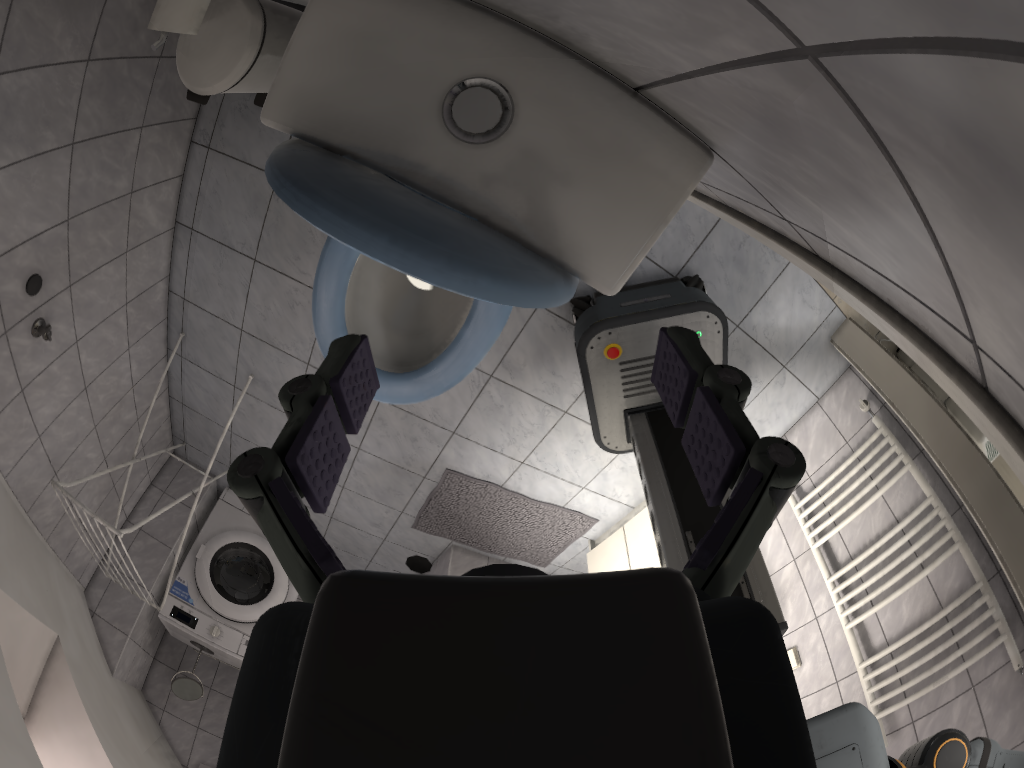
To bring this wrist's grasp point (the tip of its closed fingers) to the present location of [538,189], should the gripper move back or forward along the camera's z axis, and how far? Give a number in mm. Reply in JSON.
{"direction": "forward", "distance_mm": 187}

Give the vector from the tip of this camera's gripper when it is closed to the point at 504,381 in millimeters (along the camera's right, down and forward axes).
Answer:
(-26, -1, 1257)

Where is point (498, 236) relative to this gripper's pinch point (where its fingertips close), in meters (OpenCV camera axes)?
(-0.012, -0.119, 0.202)

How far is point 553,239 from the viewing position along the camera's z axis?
352 millimetres

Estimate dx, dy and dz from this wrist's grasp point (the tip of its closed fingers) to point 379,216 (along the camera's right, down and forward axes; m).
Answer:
(-0.084, -0.097, 0.098)

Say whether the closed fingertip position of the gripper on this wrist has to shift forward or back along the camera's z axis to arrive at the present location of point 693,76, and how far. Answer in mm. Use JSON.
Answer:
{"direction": "forward", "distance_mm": 39}

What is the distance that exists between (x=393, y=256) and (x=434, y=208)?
0.107 metres

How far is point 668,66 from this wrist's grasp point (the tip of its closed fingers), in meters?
0.210

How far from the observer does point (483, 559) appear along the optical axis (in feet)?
6.565

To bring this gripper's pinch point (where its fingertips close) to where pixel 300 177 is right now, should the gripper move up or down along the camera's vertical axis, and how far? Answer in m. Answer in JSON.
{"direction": "up", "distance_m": 0.131}

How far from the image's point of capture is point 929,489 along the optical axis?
76.8 cm

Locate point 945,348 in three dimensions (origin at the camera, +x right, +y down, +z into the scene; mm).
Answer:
(328, -27, 191)

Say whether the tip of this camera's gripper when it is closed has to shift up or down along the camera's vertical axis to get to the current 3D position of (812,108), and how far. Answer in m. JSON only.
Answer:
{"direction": "up", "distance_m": 0.107}

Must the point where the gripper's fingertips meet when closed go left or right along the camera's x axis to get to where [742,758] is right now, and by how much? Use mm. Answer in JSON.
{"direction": "right", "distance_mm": 25}

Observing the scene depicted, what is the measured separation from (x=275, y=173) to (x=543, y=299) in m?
0.217

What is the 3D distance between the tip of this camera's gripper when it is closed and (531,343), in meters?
1.177

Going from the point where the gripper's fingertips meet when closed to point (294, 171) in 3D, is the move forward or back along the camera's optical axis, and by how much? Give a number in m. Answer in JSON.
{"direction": "forward", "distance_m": 0.095}

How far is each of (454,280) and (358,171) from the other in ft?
0.503

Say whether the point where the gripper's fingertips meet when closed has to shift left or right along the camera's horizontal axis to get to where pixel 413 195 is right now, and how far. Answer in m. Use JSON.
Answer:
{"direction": "left", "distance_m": 0.082}

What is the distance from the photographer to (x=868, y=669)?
0.709m
